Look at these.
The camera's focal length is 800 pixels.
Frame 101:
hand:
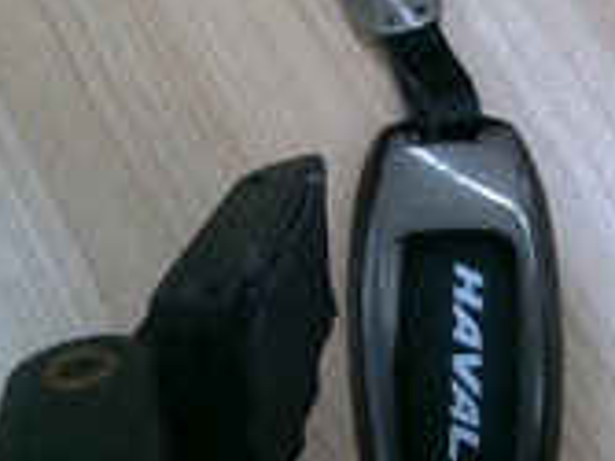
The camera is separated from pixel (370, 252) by 156mm.
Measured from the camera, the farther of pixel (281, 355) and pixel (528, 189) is pixel (528, 189).
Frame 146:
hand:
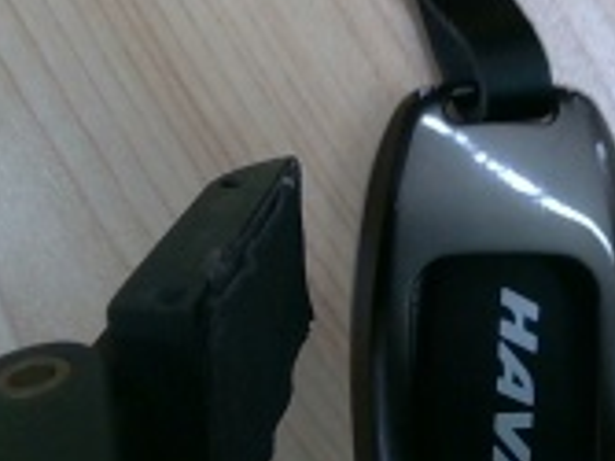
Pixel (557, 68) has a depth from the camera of 121mm.
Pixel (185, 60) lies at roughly 130mm from the camera.
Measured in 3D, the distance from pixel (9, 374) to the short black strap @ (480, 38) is 70mm.
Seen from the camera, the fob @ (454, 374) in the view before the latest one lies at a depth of 150mm.
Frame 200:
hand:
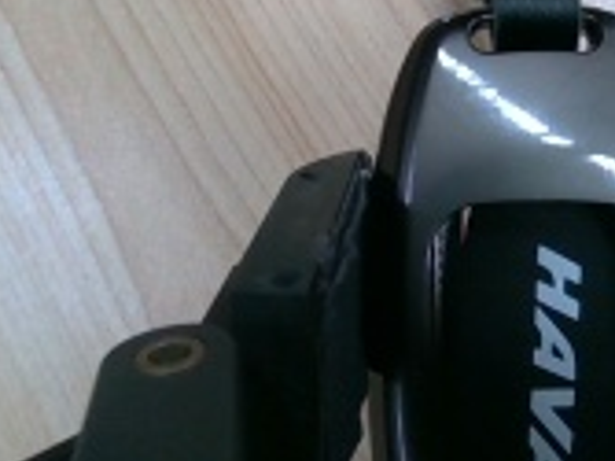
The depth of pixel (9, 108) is 171mm.
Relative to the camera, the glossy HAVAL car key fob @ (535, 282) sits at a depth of 78mm.
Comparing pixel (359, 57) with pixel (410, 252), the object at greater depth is pixel (359, 57).
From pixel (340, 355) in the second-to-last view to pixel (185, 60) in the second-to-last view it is 52mm.
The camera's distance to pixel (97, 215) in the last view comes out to 165mm.
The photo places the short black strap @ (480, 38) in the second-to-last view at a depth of 107mm.
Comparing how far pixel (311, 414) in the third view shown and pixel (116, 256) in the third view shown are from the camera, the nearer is pixel (311, 414) in the third view shown.
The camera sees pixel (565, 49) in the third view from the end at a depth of 169mm.
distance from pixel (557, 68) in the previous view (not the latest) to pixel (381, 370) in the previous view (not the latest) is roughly 54mm
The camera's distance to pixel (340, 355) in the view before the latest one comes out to 127mm.
